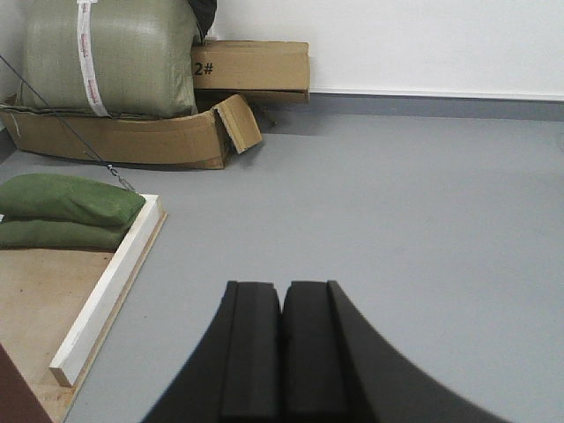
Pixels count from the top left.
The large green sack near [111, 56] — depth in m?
approximately 1.57 m
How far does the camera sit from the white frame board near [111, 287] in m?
approximately 1.22 m
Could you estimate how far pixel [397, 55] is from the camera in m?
approximately 2.03 m
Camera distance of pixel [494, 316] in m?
approximately 1.21 m
